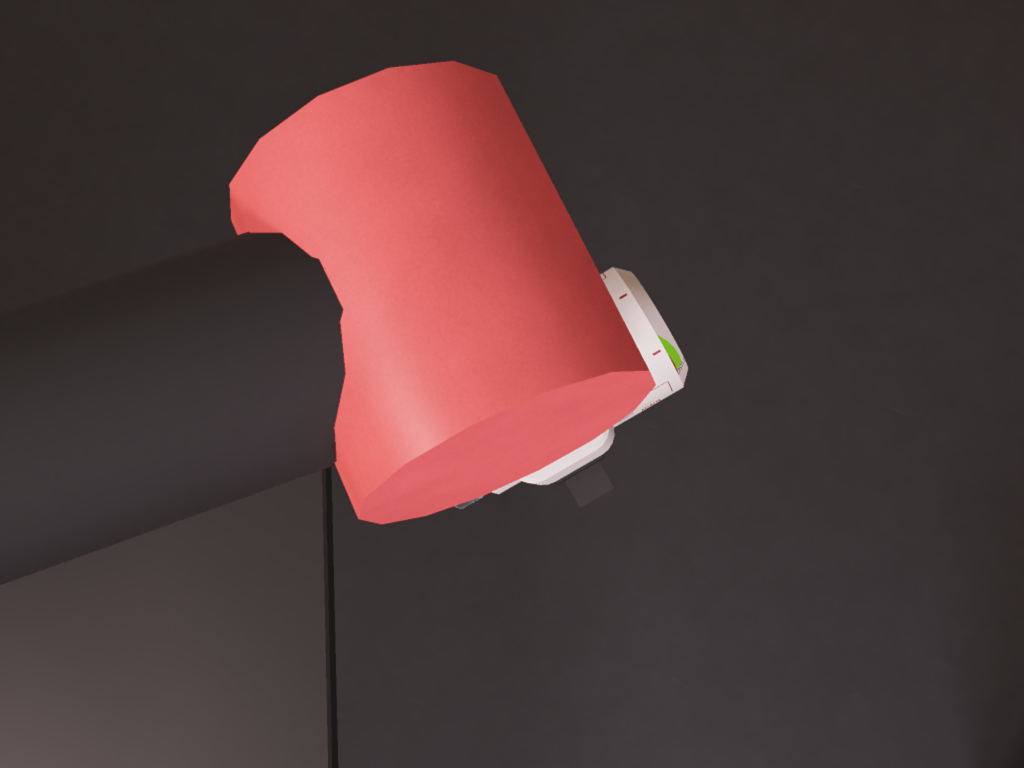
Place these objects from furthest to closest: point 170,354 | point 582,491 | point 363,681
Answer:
point 363,681
point 582,491
point 170,354

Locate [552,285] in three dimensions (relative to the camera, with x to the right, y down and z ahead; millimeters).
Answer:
(9, -23, 267)

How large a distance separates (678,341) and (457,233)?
129.7cm

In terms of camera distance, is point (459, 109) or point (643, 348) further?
point (643, 348)

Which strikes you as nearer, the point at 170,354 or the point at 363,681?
the point at 170,354

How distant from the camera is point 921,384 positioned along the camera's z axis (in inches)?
59.99

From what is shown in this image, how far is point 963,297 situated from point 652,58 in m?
0.553

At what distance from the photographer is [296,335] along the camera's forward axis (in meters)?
0.265

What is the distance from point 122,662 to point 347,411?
0.459m

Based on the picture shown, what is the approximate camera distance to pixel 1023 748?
54.74 inches

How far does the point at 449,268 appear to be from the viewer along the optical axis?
0.262 meters

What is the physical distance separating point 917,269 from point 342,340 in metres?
1.442

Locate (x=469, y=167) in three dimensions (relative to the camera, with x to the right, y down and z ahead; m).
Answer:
(-0.010, -0.052, 0.273)

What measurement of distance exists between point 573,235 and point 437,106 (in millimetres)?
46

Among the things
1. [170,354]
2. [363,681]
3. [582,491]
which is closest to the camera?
[170,354]

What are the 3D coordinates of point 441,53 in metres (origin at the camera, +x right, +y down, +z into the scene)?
(-0.103, -0.481, 1.666)

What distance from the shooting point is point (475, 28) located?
1.678 metres

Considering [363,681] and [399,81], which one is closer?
[399,81]

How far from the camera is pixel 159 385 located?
259 mm

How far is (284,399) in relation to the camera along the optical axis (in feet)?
0.873

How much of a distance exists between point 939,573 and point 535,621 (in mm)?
516

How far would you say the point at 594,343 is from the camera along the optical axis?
0.868 ft

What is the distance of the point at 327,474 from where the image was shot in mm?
702
